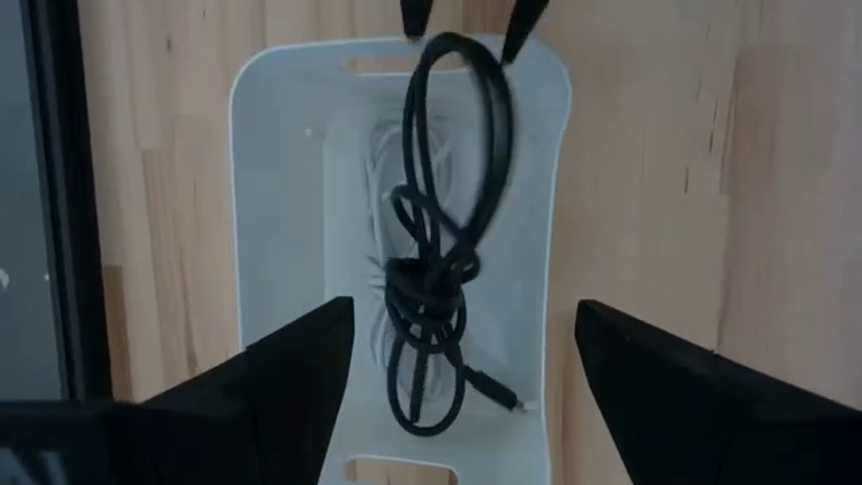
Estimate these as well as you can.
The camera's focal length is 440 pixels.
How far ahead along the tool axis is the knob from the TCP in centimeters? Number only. can't see any knob
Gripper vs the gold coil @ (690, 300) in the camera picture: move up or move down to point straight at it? no gold coil in view
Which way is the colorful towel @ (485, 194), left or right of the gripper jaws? not found
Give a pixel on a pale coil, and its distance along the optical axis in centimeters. (381, 173), 25 centimeters
